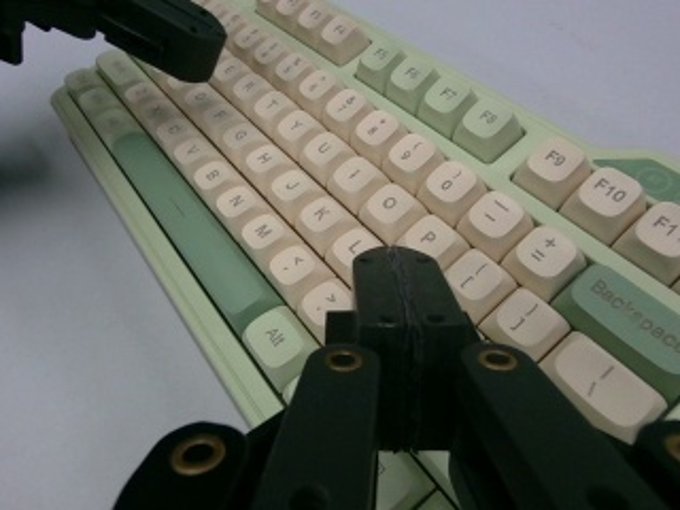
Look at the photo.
I'd like the distance from the camera to the point at (653, 394). Measure in mm. A rough figure will do. 108mm
Does the gap between the lens and the keyboard at (634, 319) exceed 260mm? Return a boolean. false
What's the camera's distance to the point at (598, 404) (mm)? A rough figure will do. 110mm
Which sits in front relative to the camera, the point at (436, 302) or the point at (113, 309)? the point at (436, 302)
Depth of the point at (39, 375) from the viewer (mm)? A rough figure will do. 181mm
Tell me the distance from the viewpoint to the point at (37, 175). Measure in mm. A rough figure will do. 249mm
Tell me the distance from the viewpoint to the point at (430, 130). Measure in mm. A rough figure will do. 172mm
